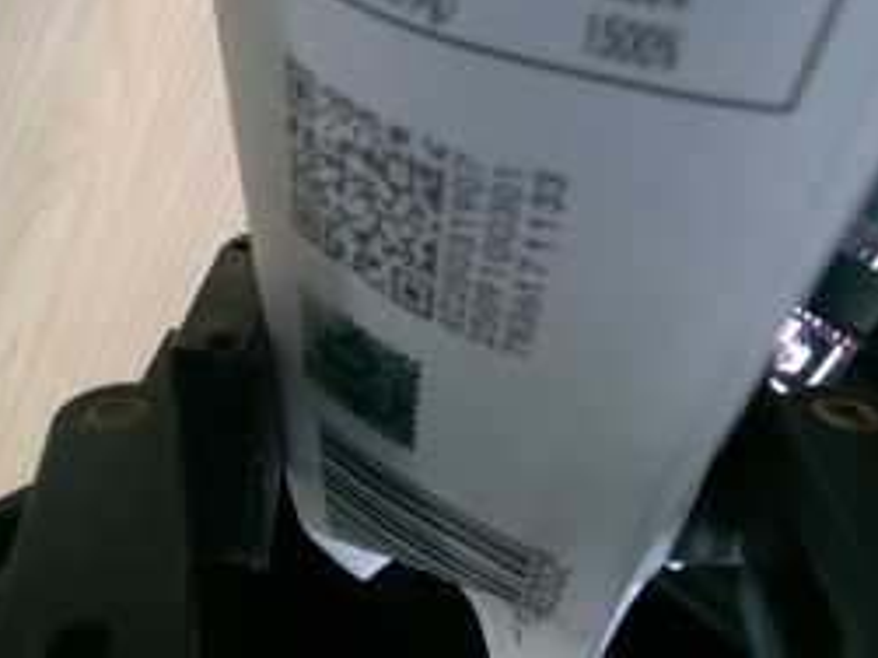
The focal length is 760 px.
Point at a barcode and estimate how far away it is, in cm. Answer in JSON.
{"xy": [390, 519], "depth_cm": 8.6}
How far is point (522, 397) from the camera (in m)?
0.07
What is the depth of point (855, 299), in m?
1.18
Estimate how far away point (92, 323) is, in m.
0.32
